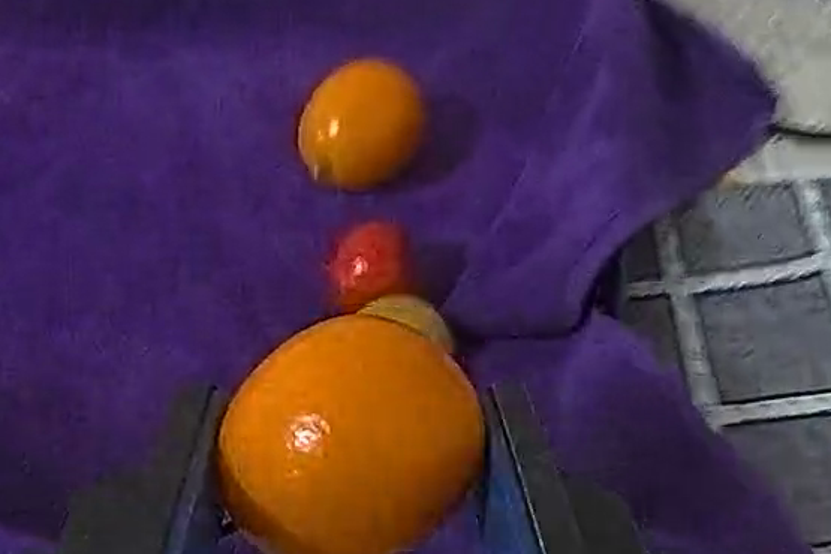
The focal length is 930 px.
Question: depth of the red fruit seen at column 370, row 261
[1] 0.116 m
[2] 0.211 m
Answer: 2

Question: Can you measure the red fruit seen at column 370, row 261 to the purple towel seen at column 71, row 213?
[1] 0.067 m
[2] 0.142 m
[3] 0.098 m
[4] 0.207 m
Answer: 3

Question: I'm about to grab the orange fruit seen at column 352, row 442. How wide is it?
[1] 0.062 m
[2] 0.031 m
Answer: 2

